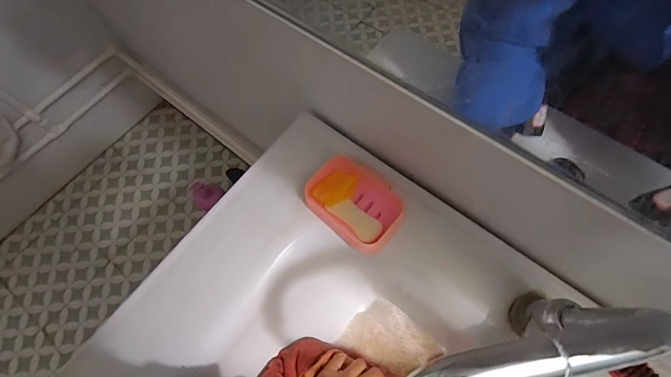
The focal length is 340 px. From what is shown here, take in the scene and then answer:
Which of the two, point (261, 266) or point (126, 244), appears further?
point (126, 244)

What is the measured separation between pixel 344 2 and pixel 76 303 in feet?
5.876

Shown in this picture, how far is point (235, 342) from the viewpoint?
434 mm

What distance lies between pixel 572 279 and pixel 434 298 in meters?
0.163

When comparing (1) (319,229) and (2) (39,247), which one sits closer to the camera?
(1) (319,229)

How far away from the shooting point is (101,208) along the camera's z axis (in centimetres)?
130.2

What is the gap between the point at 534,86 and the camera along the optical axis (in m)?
0.406

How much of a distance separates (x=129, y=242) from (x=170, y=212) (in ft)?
0.567

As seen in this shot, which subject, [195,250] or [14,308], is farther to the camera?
[14,308]

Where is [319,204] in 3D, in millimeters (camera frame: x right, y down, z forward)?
(-21, 21, 441)

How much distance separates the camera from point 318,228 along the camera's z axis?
1.547 ft

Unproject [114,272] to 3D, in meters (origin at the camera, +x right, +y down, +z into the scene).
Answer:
(-0.770, 0.292, 1.191)

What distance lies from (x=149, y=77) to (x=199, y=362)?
1.243m

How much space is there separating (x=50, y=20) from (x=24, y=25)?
0.066 meters

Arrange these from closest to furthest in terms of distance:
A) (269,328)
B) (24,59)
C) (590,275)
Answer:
(590,275) < (269,328) < (24,59)

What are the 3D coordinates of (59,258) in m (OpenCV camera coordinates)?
(-0.983, 0.249, 1.219)

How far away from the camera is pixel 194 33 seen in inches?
52.46

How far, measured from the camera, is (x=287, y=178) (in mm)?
479

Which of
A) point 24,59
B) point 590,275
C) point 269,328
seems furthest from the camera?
point 24,59

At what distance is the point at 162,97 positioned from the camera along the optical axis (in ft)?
4.588

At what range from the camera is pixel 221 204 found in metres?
0.467

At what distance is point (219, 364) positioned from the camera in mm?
425

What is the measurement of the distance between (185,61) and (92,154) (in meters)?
0.518
